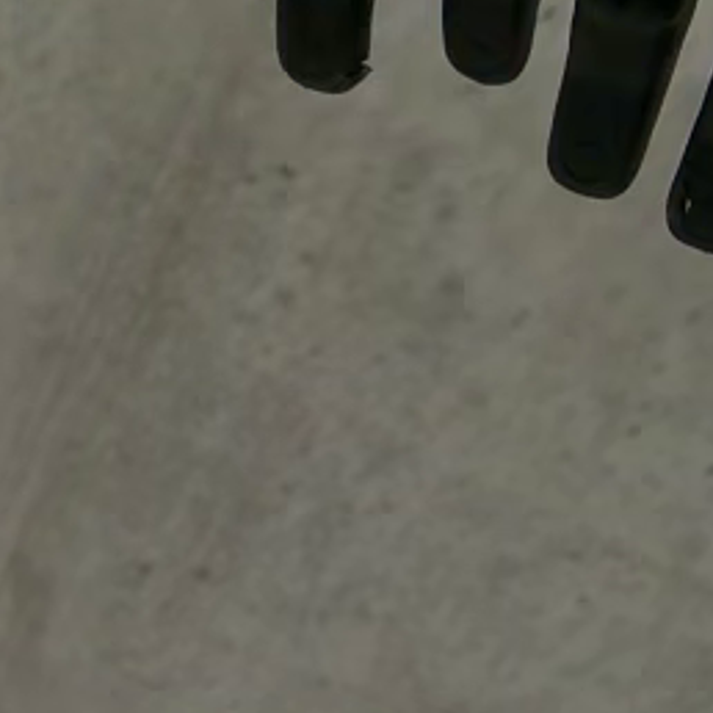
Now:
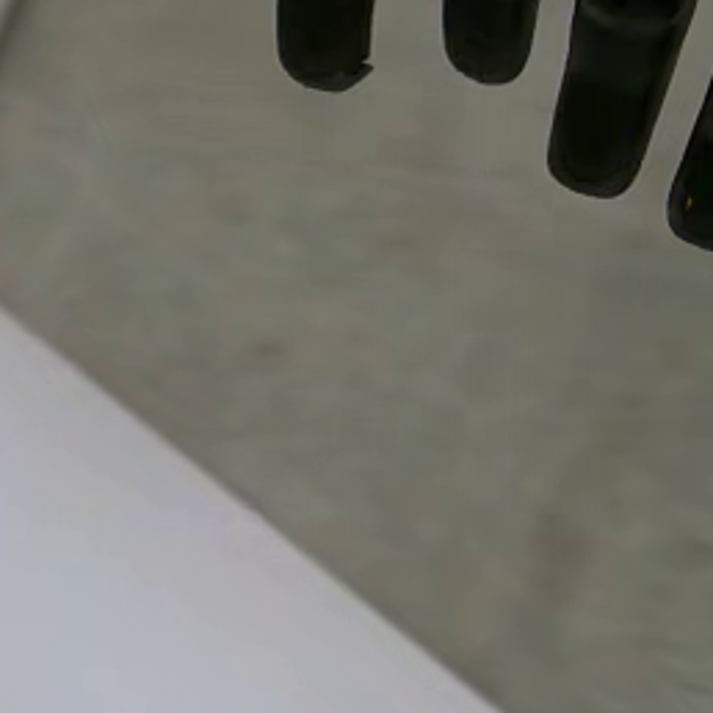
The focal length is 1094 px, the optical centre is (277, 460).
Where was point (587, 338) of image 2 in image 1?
[26, 400]
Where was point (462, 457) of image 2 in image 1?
out of view
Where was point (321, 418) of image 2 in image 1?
out of view
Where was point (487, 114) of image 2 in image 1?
out of view
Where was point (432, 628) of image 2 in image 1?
out of view
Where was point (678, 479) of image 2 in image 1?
[116, 512]
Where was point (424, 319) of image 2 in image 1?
out of view
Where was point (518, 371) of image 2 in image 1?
out of view
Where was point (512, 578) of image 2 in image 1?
out of view
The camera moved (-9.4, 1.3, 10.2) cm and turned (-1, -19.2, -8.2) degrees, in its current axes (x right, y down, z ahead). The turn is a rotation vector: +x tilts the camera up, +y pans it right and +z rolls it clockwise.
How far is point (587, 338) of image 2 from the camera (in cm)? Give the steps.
Same point in image 1: (26, 400)
Lens distortion: small
Without the rotation = (26, 400) rotated by (1, 19.2, 8.2) degrees = (408, 374)
Shift in x = 408 - 587 = -179 px
Pixels from centre = 408 - 277 = 131 px
Depth = (focal length × move right - pixels from centre × move ahead) / shift = (1094 × (-9.4) - 131 × 10.2) / (-179) = (-10283.6 - 1336.2) / (-179) = -11619.8 / (-179) = 64.9 cm
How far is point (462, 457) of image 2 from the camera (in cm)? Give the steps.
Same point in image 1: out of view, so can't triangulate
Depth by eye ≈ 68.6 cm
